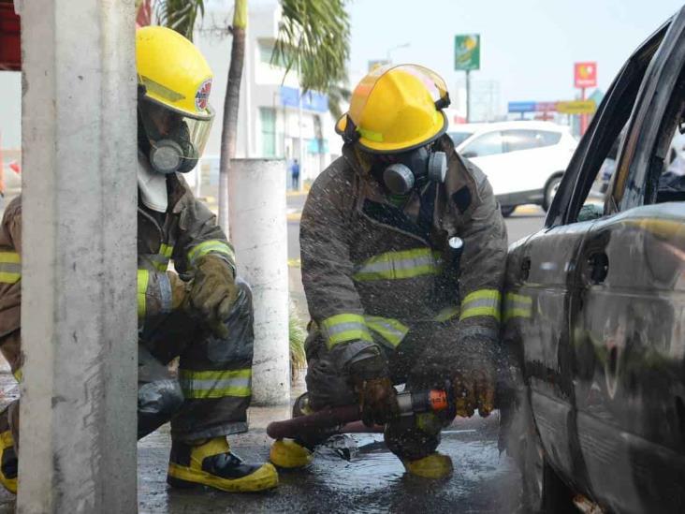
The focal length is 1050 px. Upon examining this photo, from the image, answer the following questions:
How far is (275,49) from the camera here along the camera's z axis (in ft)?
28.9

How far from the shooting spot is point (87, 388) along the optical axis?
264 cm

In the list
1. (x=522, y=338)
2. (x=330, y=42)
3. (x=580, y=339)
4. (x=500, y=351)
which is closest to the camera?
(x=580, y=339)

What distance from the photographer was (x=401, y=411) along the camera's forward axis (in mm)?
3631

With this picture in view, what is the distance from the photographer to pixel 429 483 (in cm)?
394

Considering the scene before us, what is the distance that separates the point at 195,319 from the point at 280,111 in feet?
178

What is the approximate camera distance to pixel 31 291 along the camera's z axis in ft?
8.53

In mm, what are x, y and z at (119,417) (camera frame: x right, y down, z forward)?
(-580, 416, 2725)

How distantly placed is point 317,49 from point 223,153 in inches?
46.8

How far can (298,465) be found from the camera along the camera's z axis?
13.8 feet

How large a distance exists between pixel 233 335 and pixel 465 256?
90 centimetres

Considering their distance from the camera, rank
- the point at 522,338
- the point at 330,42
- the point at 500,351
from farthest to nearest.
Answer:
the point at 330,42
the point at 500,351
the point at 522,338

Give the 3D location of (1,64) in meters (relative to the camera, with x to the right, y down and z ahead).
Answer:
(-2.91, -1.64, 8.93)

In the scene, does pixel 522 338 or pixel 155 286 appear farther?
pixel 155 286

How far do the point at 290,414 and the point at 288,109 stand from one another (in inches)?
2153

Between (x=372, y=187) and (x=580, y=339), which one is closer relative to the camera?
(x=580, y=339)

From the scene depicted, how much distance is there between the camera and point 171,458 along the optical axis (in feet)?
12.9

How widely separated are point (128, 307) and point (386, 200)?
1.48 meters

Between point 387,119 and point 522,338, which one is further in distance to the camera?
point 387,119

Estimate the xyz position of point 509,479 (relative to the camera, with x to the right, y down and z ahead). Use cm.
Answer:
(63, 83, 393)

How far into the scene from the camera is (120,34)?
8.85ft

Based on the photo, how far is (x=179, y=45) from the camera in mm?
3838

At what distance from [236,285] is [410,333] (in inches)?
27.0
